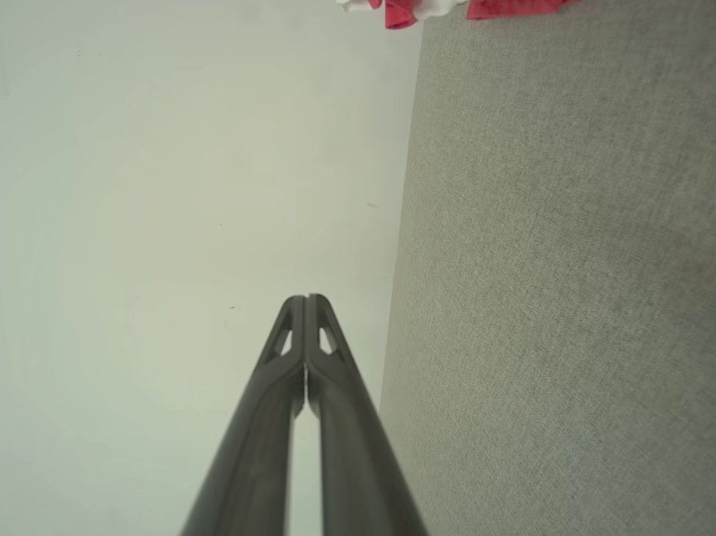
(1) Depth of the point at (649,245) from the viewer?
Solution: 14.8 cm.
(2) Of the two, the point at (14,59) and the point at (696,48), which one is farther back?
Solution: The point at (14,59).
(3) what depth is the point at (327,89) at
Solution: 49.4 cm.
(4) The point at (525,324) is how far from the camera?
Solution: 21.5 cm.
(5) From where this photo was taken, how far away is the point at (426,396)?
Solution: 35.9 cm.
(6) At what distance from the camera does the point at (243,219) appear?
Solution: 51.3 cm.
